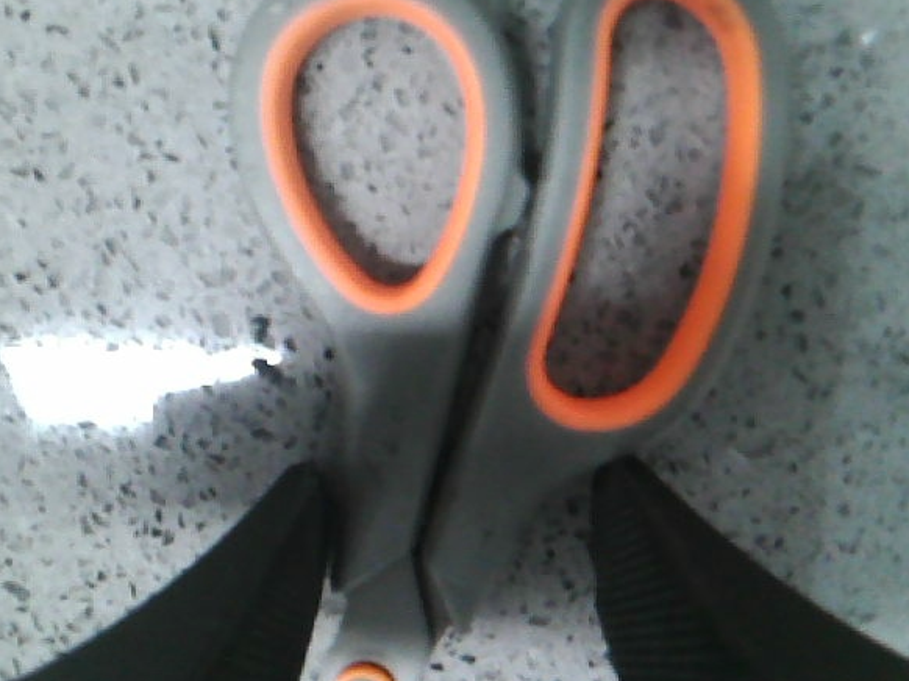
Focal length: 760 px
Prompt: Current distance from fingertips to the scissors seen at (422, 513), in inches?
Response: 0.3 in

